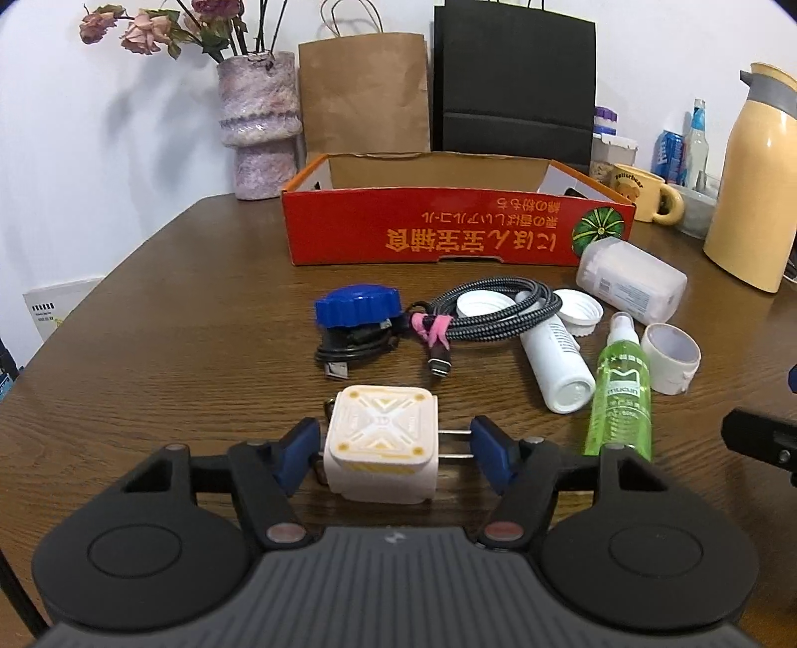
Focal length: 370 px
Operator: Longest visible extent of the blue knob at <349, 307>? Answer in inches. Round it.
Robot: 2 inches
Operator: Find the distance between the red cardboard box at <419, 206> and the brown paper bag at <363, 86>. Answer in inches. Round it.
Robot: 14 inches
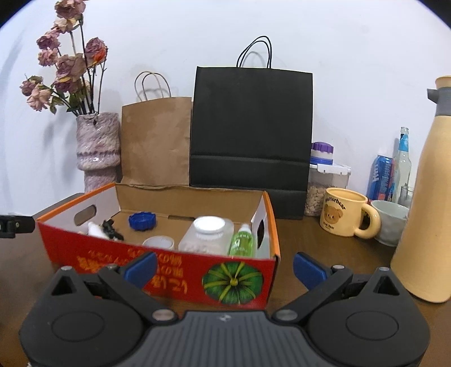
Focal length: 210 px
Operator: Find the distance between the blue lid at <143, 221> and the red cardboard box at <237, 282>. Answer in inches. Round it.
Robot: 9 inches
